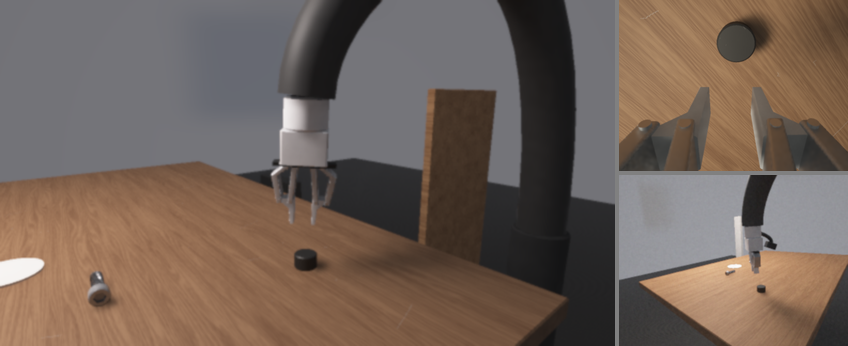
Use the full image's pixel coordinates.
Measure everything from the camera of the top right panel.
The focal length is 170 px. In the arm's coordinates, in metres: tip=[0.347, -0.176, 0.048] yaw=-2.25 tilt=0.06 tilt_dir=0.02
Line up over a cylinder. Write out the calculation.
Cylinder: at (736, 42)
Where the gripper would land: (734, 59)
Error right in the image: about 0.003 m
Error up in the image: about 0.024 m
Image right, in the arm's axes = (cos(yaw), sin(yaw)) = (cos(-2.25), sin(-2.25)) = (-0.628, -0.778)
Image up, in the arm's axes = (-sin(yaw), cos(yaw)) = (0.778, -0.628)
Move = error right * image right + error up * image up = 0.003 * (-0.628, -0.778) + 0.024 * (0.778, -0.628) = (0.017, -0.017) m
Goal = tip + move = (0.347, -0.176) + (0.017, -0.017) = (0.364, -0.193) m
Length of the move = sqrt(0.017^2 + (-0.017)^2) = 0.024 m
Already lined up (within 0.02 m)? 0.024 >= 0.02, so no
